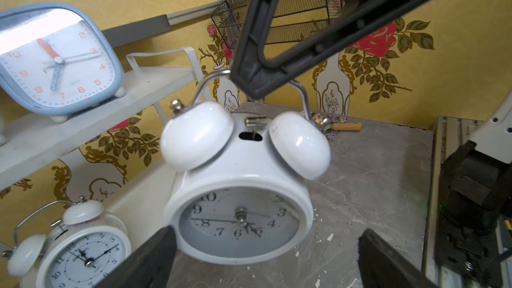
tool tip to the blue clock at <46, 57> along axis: 133 mm
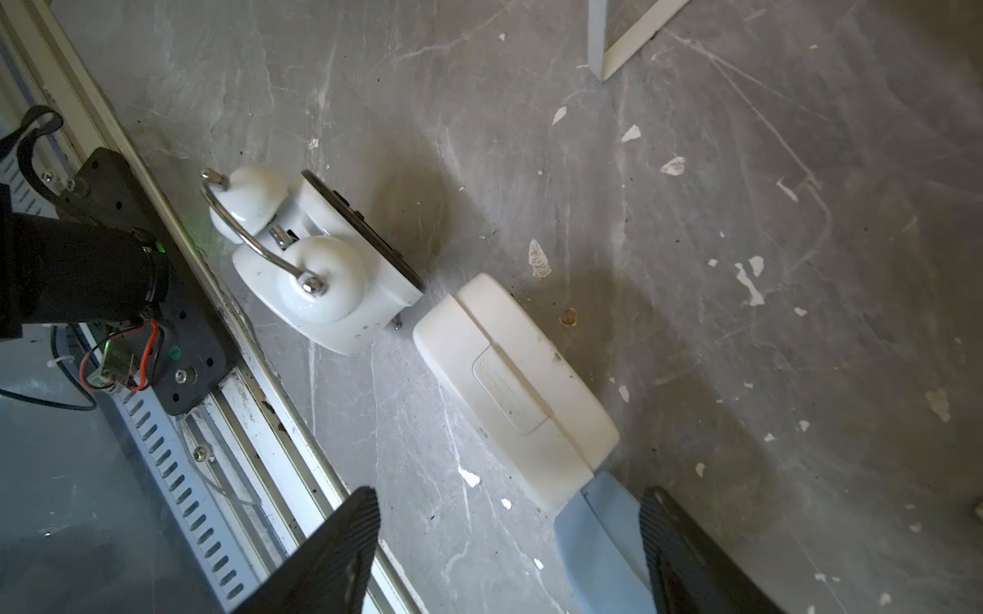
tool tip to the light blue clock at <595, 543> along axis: 22 mm
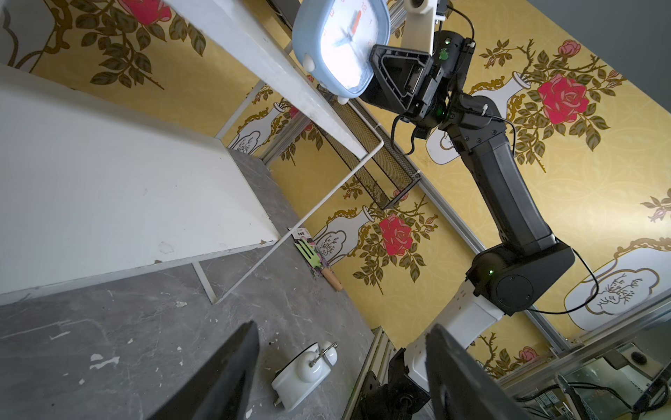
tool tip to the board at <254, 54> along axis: 59 mm
